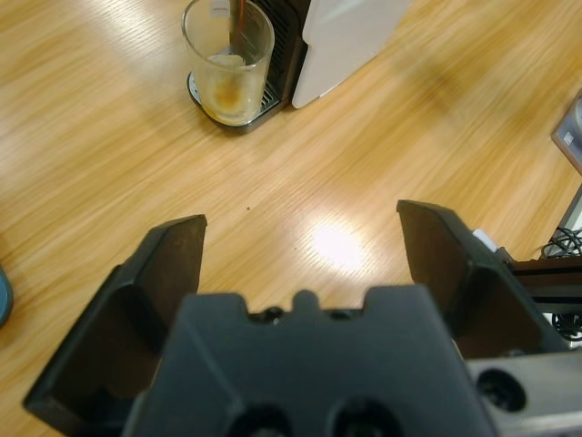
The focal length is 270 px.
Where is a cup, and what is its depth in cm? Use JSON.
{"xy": [229, 43], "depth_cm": 27.7}
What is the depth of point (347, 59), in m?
0.32
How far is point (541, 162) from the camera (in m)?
0.43
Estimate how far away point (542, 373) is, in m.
0.05
